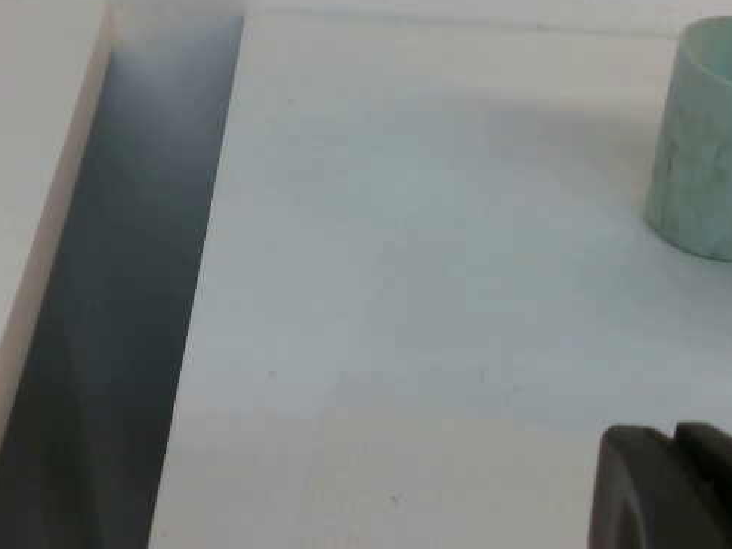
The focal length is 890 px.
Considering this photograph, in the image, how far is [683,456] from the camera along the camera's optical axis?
0.333ft

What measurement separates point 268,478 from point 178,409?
44 mm

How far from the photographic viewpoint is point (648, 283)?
0.401 metres

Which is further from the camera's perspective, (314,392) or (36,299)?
(36,299)

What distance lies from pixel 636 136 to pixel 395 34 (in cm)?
16.8

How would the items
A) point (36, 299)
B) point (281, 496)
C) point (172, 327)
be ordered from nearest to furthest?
1. point (281, 496)
2. point (36, 299)
3. point (172, 327)

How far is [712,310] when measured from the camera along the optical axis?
39.0cm

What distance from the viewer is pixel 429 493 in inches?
11.86

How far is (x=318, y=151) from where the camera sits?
459 mm

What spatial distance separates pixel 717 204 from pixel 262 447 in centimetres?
22.7

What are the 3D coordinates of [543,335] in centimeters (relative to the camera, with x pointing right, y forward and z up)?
(7.2, 36.7, -2.5)

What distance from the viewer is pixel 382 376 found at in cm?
34.1

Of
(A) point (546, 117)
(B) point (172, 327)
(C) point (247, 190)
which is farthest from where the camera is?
(B) point (172, 327)

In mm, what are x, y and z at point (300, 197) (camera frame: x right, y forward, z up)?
(-31, 426, 37)

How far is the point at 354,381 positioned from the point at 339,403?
0.042 ft

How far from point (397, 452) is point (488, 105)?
263mm

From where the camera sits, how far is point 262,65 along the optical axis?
1.721 feet

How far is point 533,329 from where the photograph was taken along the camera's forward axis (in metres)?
0.370

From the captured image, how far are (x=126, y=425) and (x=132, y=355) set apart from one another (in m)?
0.102

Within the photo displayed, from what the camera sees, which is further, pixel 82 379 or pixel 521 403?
pixel 82 379

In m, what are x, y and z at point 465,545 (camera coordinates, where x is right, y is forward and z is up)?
(0.031, 0.288, -0.086)

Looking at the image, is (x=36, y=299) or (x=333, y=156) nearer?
(x=36, y=299)

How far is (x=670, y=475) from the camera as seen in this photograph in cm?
9.6
